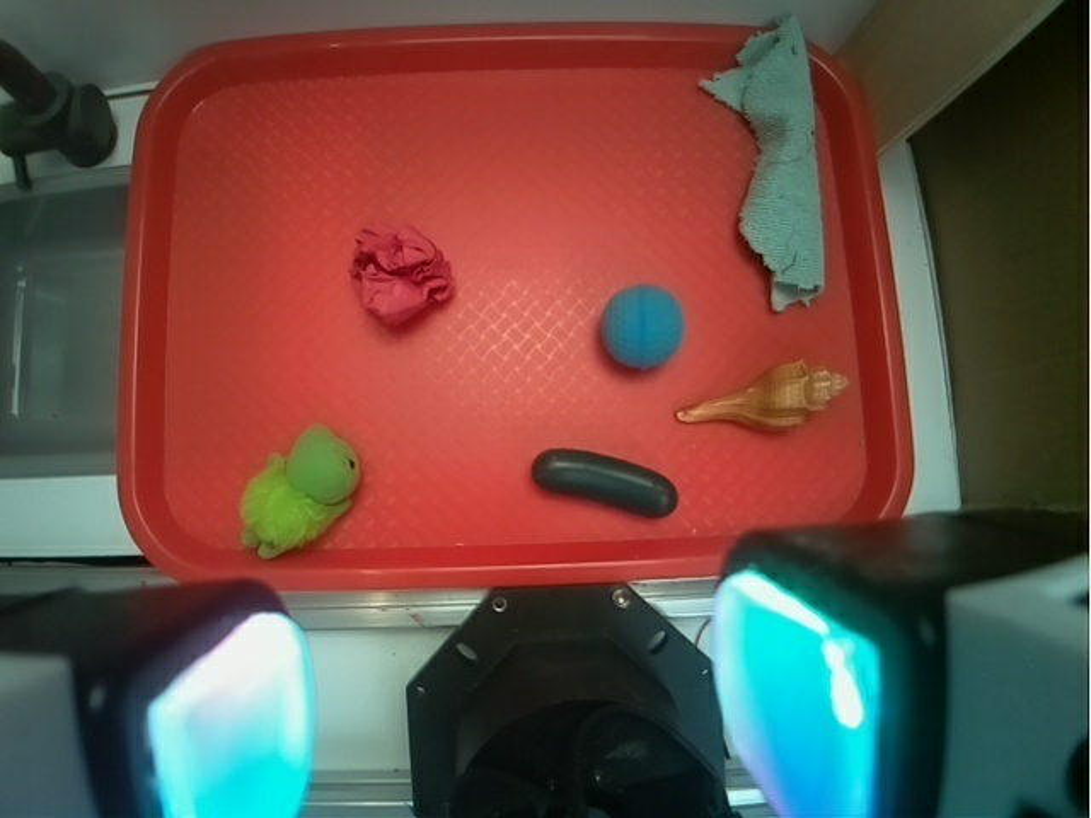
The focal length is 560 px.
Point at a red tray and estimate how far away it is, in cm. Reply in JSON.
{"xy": [512, 70], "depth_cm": 31.4}
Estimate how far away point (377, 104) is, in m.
0.310
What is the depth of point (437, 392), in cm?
29.6
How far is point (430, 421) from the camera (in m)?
0.294
